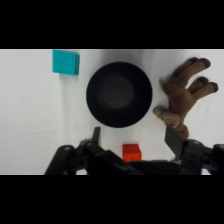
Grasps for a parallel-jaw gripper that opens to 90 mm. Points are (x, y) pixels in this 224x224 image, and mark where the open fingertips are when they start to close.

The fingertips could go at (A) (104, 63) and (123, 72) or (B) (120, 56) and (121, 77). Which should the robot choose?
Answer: B

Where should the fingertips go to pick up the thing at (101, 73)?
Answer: [[122, 107], [122, 129]]

